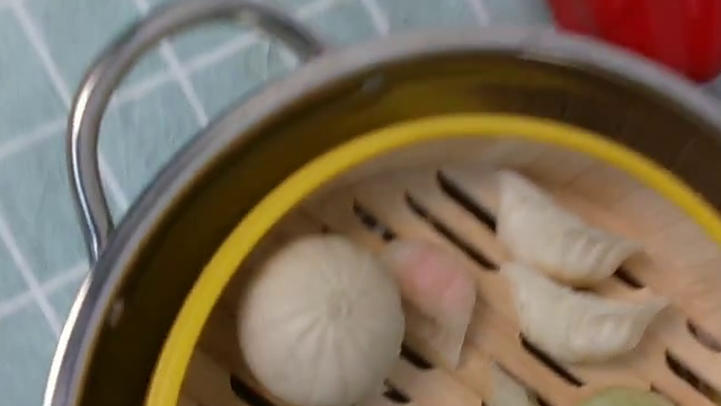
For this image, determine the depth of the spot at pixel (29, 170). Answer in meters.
0.367
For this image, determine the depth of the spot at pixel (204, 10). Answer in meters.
0.307
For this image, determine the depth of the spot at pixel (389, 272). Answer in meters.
0.312
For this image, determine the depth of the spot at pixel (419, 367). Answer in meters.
0.323
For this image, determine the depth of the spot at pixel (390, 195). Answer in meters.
0.322
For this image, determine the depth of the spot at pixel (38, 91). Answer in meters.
0.374
